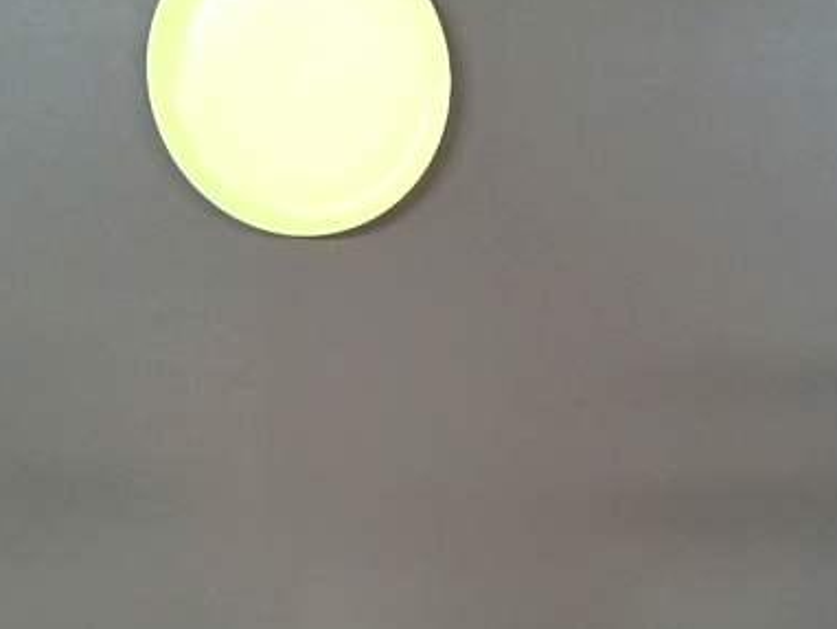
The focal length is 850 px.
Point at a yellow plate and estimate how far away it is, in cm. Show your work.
Pixel: (296, 73)
Opposite edges: (147, 75), (450, 75)
Size in the image = 450 - 147 = 303 px
Physical size ≈ 18.7 cm
Depth = focal length × physical size / size in the image = 850 × 18.7 / 303 = 52.5 cm
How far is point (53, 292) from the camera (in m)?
0.57
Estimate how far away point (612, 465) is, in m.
0.61
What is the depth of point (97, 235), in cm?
56.2
